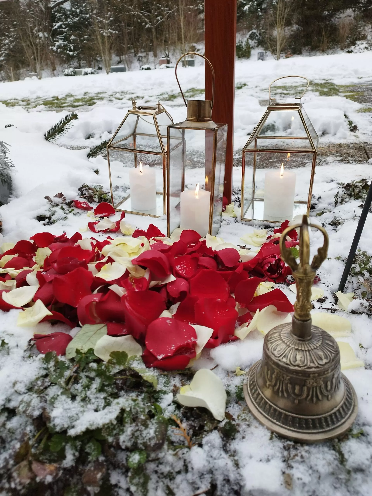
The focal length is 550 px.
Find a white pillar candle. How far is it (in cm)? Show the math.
Pixel: (279, 195)
Edge pixels: (277, 221), (282, 164)
Apparent size = √((282 − 277)² + (221 − 164)²) = 57 px
Real size ≈ 9.4 cm
Depth = focal length × real size / apparent size = 550 × 9.4 / 57 = 90.7 cm
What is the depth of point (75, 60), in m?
1.140
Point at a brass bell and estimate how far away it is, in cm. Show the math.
Pixel: (301, 366)
Edge pixels: (303, 217), (303, 441)
Apparent size = 441 − 217 = 224 px
Real size ≈ 20.1 cm
Depth = focal length × real size / apparent size = 550 × 20.1 / 224 = 49.4 cm
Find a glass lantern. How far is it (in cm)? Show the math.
Pixel: (196, 167)
Edge pixels: (193, 229), (199, 54)
Apparent size = √((199 − 193)² + (229 − 54)²) = 175 px
Real size ≈ 26.7 cm
Depth = focal length × real size / apparent size = 550 × 26.7 / 175 = 83.9 cm
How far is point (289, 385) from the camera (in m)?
0.486
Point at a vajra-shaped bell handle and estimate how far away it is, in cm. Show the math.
Pixel: (304, 267)
Edge pixels: (300, 336), (304, 215)
Apparent size = √((304 − 300)² + (336 − 215)²) = 121 px
Real size ≈ 10.3 cm
Depth = focal length × real size / apparent size = 550 × 10.3 / 121 = 46.8 cm
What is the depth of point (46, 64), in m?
1.157
